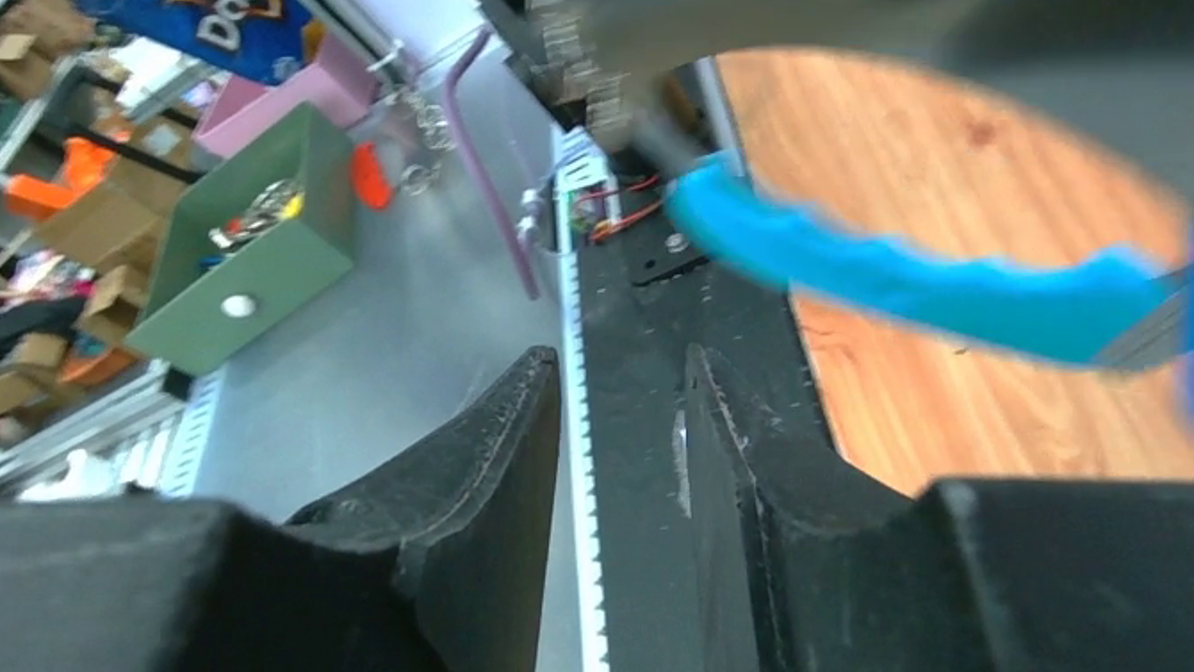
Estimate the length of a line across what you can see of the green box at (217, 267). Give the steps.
Real size ≈ 22.1 cm
Edge pixels: (128, 335), (349, 169)
Apparent size = √((349 - 128)² + (335 - 169)²) = 276 px
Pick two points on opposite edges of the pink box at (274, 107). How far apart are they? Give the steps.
Real size ≈ 18.8 cm
Edge pixels: (197, 139), (366, 71)
Apparent size = √((366 - 197)² + (139 - 71)²) = 182 px
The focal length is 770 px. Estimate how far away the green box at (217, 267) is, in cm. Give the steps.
Depth = focal length · real size / apparent size = 770 · 22.1 / 276 = 61.7 cm
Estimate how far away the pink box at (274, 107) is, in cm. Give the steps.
Depth = focal length · real size / apparent size = 770 · 18.8 / 182 = 79.5 cm
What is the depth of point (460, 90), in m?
0.694
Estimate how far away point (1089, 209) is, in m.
0.326
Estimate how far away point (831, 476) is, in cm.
8.4
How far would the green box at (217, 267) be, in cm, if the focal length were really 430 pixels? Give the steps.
Depth = focal length · real size / apparent size = 430 · 22.1 / 276 = 34.4 cm
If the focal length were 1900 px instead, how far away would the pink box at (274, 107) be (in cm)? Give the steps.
Depth = focal length · real size / apparent size = 1900 · 18.8 / 182 = 196.3 cm
